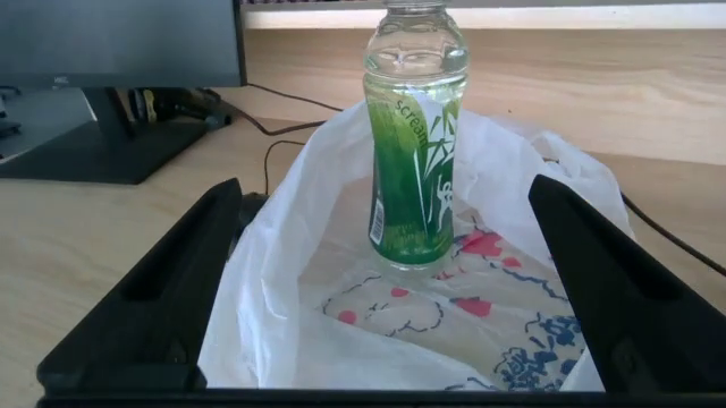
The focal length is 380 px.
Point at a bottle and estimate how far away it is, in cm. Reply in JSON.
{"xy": [416, 52], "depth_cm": 21.1}
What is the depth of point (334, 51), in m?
0.53
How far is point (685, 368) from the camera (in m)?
0.06
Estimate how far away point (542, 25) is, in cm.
33.7
